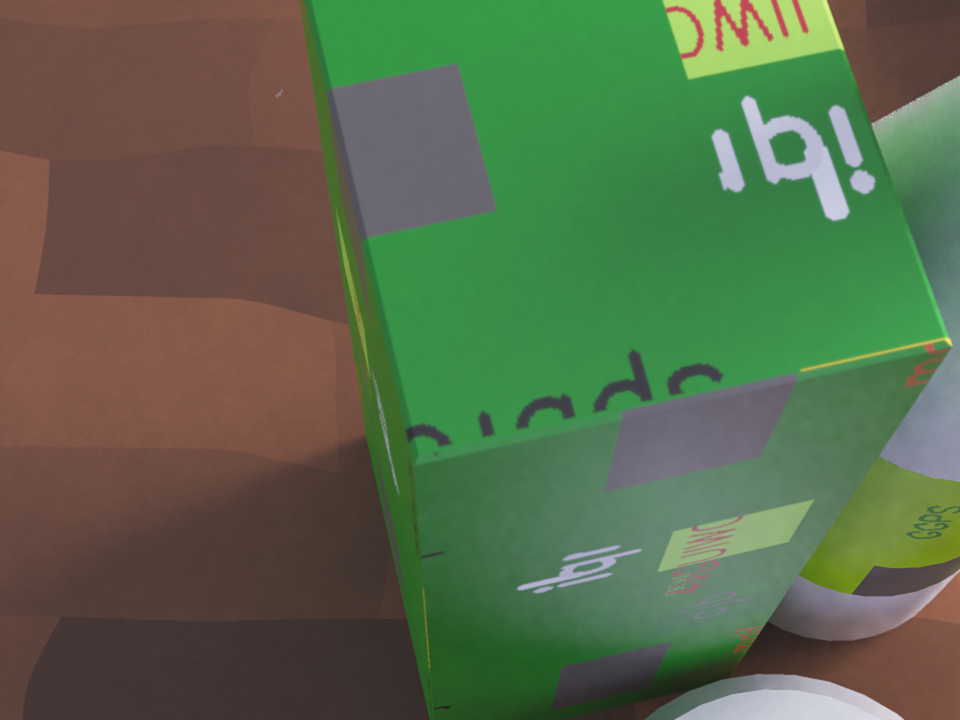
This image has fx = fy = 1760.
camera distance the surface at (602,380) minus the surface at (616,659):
-5 inches
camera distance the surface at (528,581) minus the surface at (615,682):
-4 inches
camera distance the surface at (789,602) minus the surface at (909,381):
6 inches
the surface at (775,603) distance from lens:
13 inches
